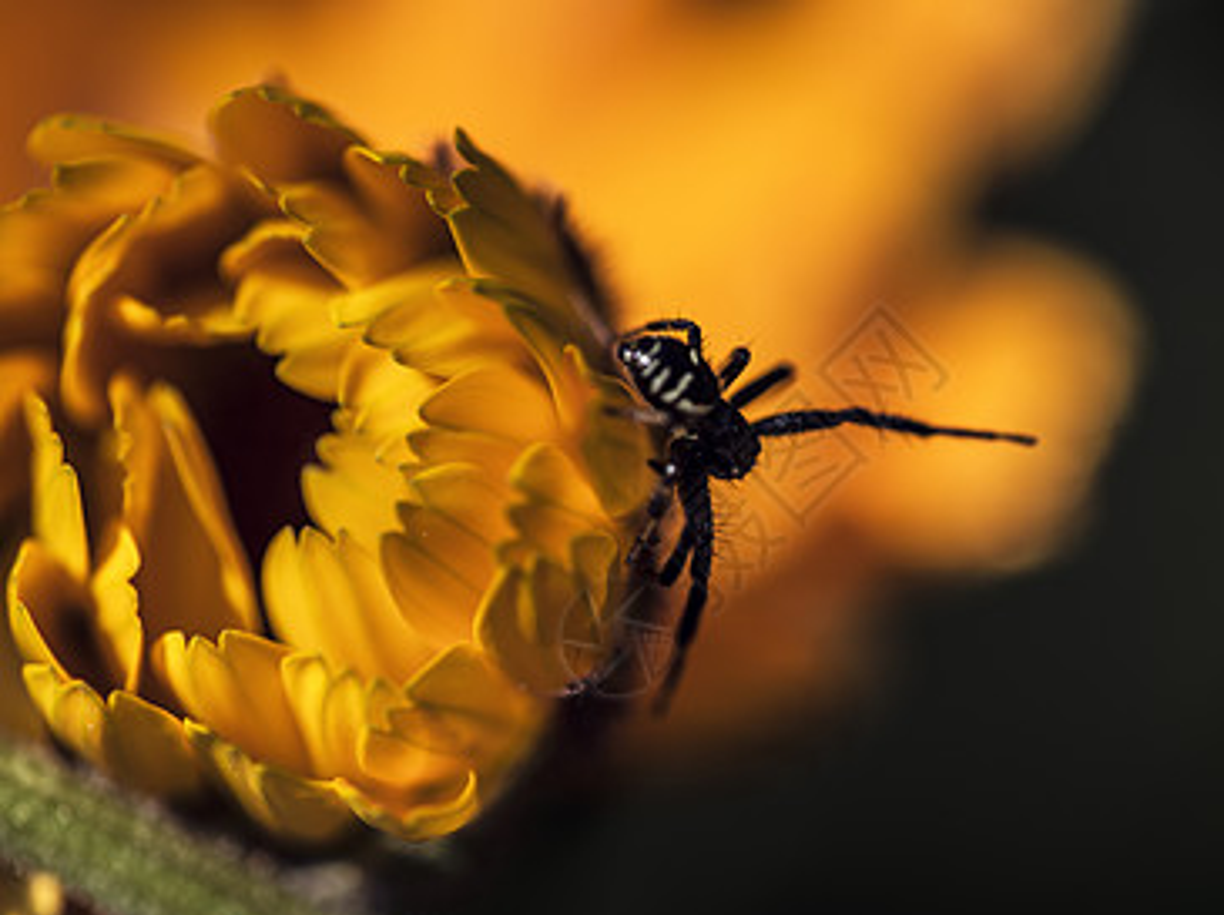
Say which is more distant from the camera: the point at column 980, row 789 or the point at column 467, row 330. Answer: the point at column 980, row 789
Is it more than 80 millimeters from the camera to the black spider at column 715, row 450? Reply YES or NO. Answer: YES
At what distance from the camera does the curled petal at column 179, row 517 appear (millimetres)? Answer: 108 millimeters
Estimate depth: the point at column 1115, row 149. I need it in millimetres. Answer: 145 millimeters
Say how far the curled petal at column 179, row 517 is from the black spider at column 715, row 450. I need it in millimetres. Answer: 20 millimeters
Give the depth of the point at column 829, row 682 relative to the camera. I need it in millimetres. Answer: 134 millimeters
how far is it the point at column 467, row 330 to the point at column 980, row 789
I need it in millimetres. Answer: 41 millimeters
